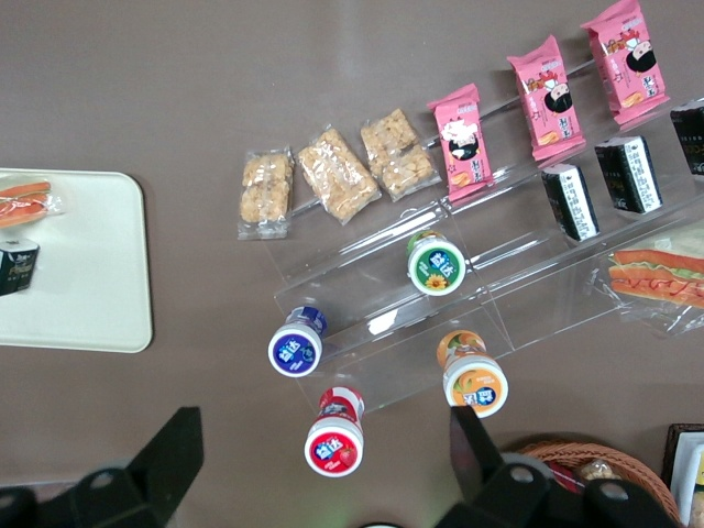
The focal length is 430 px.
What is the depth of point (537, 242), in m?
0.567
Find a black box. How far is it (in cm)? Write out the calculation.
Position in the image: (624, 156)
Edge pixels: (618, 138), (641, 212)
Span in the image = √((641 - 618)² + (212 - 138)²) = 77 px
True span ≈ 7.8 cm
Distance = focal length · true span / span in the image = 430 · 7.8 / 77 = 43.6 cm
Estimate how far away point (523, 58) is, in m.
0.476
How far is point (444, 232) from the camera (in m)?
0.572
